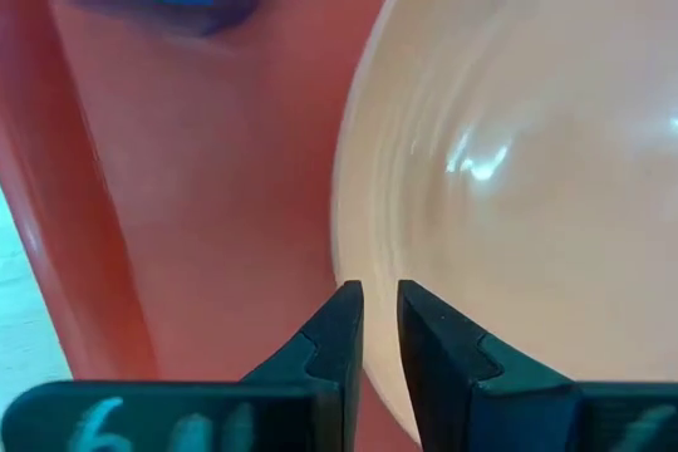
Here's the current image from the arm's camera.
How far from the camera would you say the plate at 540,182 is (mm)? No need to be exact. Digits only.
=> 157
Where does the plate at 540,182 sit laterally compared with the fingertips (mm)? No need to be exact. Digits only. Use signs: + is right.
=> 65
For the gripper to line up with the plate at 540,182, what vertical move in the gripper's frame is needed (mm)? No need to be exact. Digits only. Count up as positive.
=> 19
